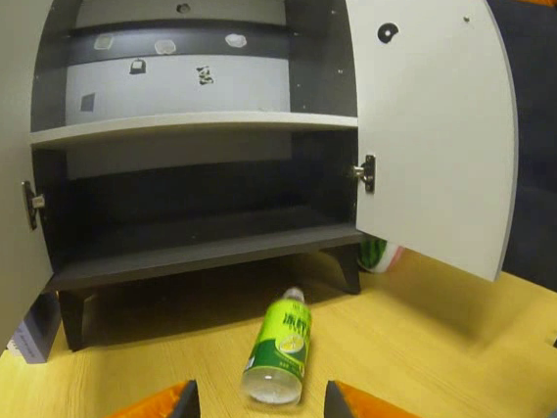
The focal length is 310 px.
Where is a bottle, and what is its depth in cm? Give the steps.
Location: (279, 347)
Edge pixels: (254, 342), (310, 350)
Size in pixels = sqrt((310 - 254)**2 + (350 - 342)**2) = 57 px
Physical size ~ 5.8 cm
Distance = focal length * physical size / size in pixels = 310 * 5.8 / 57 = 31.5 cm
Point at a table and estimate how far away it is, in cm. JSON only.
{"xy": [470, 337], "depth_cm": 37.5}
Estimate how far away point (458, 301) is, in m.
0.474
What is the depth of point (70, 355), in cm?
34.0
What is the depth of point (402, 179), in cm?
36.2
